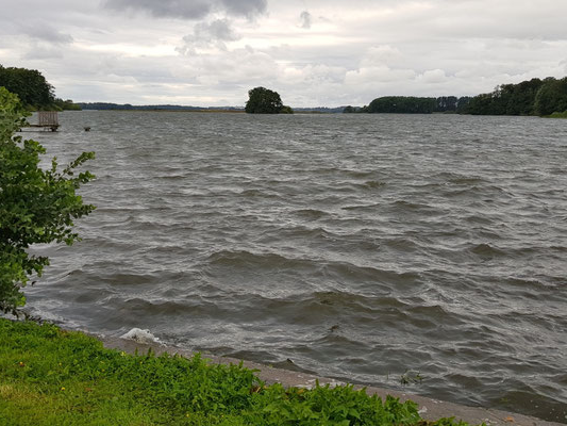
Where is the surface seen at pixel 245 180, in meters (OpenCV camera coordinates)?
(-1.93, -1.63, 27.53)

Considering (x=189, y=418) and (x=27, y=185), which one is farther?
(x=27, y=185)

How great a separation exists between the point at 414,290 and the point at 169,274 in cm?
532

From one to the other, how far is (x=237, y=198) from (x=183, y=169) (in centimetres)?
1068

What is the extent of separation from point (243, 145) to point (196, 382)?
158ft

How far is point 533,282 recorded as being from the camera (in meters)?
12.4

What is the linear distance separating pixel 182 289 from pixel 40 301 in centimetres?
273

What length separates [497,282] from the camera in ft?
40.7

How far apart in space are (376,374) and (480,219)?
39.5 ft

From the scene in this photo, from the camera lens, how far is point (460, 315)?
10374 millimetres

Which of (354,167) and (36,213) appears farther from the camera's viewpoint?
(354,167)

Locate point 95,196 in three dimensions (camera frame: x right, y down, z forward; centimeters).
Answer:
(-776, -68, 2232)

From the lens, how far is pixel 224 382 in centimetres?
538

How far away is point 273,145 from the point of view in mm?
53583

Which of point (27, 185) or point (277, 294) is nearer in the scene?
point (27, 185)

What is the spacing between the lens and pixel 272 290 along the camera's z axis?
37.6ft

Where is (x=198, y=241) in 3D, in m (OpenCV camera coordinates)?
(-2.38, 0.79, 15.30)

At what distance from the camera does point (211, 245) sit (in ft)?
48.6

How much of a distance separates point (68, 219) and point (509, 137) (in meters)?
65.1

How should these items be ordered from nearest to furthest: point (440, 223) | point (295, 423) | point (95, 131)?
point (295, 423) → point (440, 223) → point (95, 131)

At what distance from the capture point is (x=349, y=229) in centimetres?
1695

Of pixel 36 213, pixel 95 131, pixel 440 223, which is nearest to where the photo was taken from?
pixel 36 213

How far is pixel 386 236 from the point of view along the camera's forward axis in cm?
1604
